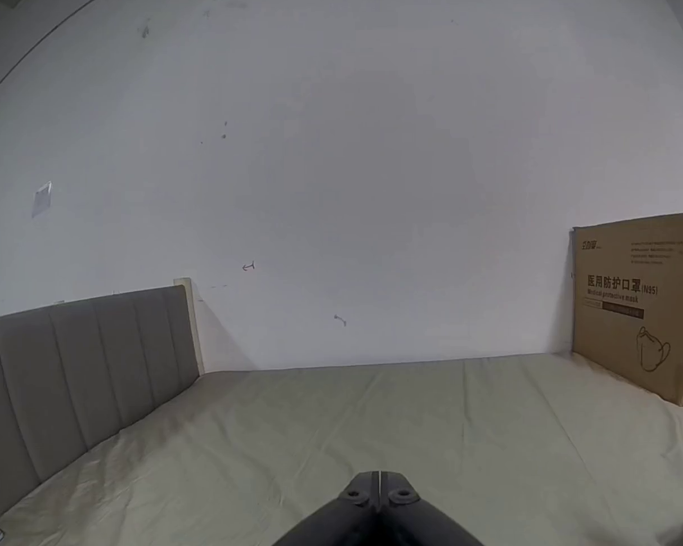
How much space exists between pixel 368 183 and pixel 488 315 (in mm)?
645

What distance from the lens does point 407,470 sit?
0.444m

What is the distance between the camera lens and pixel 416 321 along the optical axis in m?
1.105

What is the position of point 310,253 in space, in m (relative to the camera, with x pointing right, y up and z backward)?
(-0.110, 0.072, -1.152)

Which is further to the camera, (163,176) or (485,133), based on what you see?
(163,176)

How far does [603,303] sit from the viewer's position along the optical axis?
83.6 centimetres

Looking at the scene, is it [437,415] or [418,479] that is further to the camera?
[437,415]

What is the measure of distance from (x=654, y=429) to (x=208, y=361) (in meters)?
1.454

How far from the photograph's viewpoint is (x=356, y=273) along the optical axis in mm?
1132

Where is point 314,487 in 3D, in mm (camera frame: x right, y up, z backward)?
(-51, -332, -420)

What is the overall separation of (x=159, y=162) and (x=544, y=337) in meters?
1.747

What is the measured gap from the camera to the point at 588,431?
449mm

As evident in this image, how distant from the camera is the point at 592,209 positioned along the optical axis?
3.285 ft

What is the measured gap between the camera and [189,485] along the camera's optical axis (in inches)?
16.93

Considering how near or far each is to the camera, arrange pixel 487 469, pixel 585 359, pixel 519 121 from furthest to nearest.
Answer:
1. pixel 519 121
2. pixel 585 359
3. pixel 487 469

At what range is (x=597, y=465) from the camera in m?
0.342

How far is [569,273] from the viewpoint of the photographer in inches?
40.53

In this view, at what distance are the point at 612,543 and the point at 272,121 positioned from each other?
4.811ft

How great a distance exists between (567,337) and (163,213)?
5.664ft

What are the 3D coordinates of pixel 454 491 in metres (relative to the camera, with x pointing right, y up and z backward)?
(0.163, -0.319, -0.371)

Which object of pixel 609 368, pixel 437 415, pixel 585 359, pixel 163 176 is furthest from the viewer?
pixel 163 176

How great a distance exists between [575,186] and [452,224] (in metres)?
0.552
